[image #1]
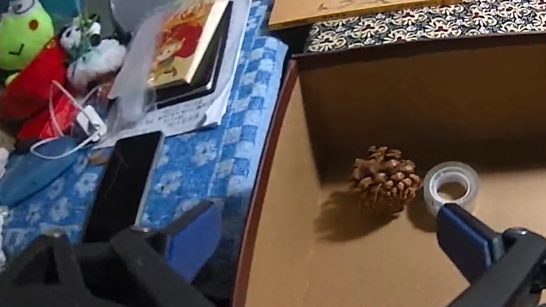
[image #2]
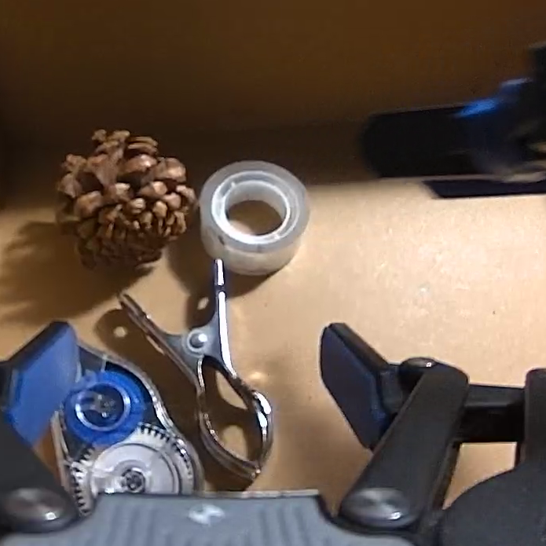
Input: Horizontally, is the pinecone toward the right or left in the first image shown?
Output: right
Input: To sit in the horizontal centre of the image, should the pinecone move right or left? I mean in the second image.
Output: right
